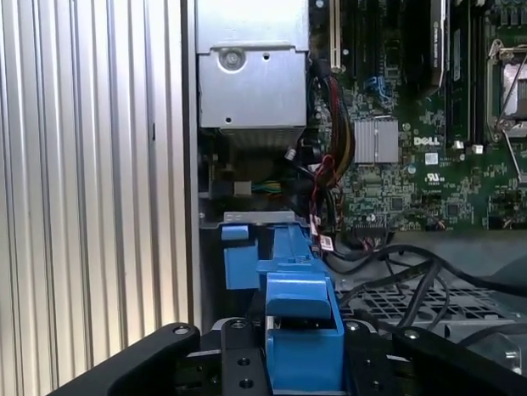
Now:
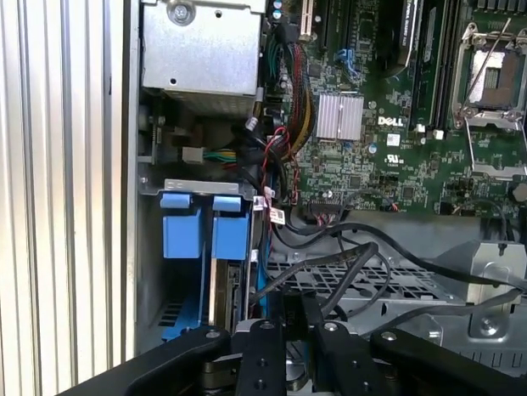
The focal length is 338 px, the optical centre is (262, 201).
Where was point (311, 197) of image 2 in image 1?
[355, 222]
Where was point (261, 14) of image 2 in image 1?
[306, 52]
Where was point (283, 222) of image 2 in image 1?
[331, 248]
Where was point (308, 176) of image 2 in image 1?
[349, 201]
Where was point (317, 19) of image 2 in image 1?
[345, 52]
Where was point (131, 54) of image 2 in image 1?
[189, 100]
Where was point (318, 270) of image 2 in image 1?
[370, 296]
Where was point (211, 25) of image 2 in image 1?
[260, 66]
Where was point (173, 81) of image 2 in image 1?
[228, 120]
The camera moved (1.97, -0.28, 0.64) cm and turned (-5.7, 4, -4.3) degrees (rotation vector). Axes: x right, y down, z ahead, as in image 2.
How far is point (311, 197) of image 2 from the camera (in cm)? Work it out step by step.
Same point in image 1: (355, 222)
Lens distortion: small
Without the rotation = (355, 222) rotated by (5.7, -4, 4.3) degrees = (329, 194)
Parallax in x = 329 - 311 = 18 px
Pixels from centre = 329 - 262 = 67 px
Depth = (focal length * move right - pixels from centre * move ahead) / parallax = (338 * 1.97 - 67 * 0.64) / 18 = (665.86 - 42.88) / 18 = 622.98 / 18 = 34.6 cm
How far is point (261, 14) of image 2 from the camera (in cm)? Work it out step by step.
Same point in image 1: (306, 52)
Lens distortion: small
Without the rotation = (306, 52) rotated by (5.7, -4, 4.3) degrees = (297, 14)
Parallax in x = 297 - 261 = 36 px
Pixels from centre = 297 - 262 = 35 px
Depth = (focal length * move right - pixels from centre * move ahead) / parallax = (338 * 1.97 - 35 * 0.64) / 36 = (665.86 - 22.4) / 36 = 643.46 / 36 = 17.9 cm
